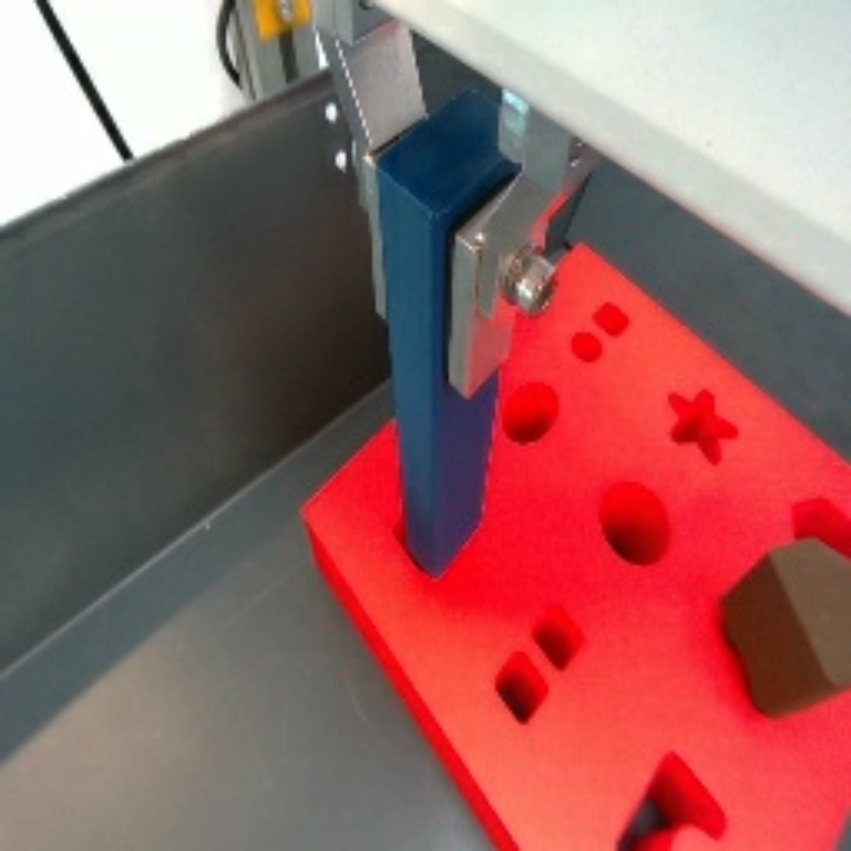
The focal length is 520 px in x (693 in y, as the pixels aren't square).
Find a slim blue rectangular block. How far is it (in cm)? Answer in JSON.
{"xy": [447, 167], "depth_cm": 11.7}
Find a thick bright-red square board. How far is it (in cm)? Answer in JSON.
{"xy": [573, 666], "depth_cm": 22.8}
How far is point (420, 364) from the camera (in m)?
0.15
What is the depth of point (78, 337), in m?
0.24
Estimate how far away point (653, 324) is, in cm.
31.7
